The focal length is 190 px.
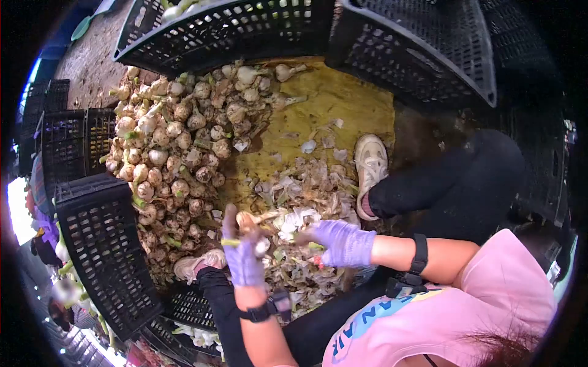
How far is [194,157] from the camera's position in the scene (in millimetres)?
465

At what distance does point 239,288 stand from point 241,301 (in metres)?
0.03

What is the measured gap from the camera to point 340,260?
0.865 feet

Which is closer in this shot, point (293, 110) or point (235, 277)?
point (235, 277)

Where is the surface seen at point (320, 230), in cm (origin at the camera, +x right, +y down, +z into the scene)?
(4.0, 6.9, 30.0)

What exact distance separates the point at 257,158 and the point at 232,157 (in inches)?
3.21

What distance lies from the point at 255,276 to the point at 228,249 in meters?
0.07

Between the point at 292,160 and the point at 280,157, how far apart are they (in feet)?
0.12

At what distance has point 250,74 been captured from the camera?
0.38 m

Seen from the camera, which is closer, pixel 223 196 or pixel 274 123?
pixel 274 123

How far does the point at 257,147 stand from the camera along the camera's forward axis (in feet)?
1.74

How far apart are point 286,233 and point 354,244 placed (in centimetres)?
26.1

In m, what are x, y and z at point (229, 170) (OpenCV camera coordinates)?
(-0.210, -0.055, 0.562)

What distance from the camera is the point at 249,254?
0.30m

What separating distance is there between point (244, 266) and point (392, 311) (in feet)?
0.79

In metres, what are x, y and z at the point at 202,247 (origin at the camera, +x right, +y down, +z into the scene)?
(-0.364, 0.229, 0.641)

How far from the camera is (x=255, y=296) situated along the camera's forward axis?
287 mm

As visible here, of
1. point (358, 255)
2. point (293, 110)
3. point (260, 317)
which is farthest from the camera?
point (293, 110)

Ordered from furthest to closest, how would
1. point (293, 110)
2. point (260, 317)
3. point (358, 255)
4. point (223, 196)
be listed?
1. point (223, 196)
2. point (293, 110)
3. point (260, 317)
4. point (358, 255)

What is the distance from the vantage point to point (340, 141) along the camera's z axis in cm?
51.0

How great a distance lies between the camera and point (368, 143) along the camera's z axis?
1.584ft

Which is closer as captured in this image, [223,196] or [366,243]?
[366,243]

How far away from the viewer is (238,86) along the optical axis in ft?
1.39
